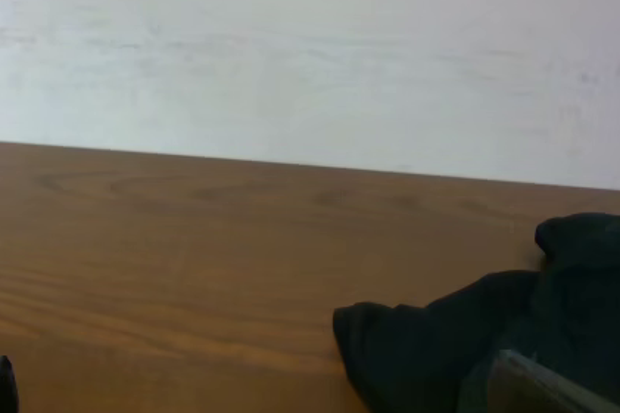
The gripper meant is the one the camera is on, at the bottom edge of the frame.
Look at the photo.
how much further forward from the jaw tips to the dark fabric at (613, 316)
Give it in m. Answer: 0.177 m
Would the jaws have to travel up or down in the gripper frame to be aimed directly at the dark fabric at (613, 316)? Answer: down
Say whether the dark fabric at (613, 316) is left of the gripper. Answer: nope
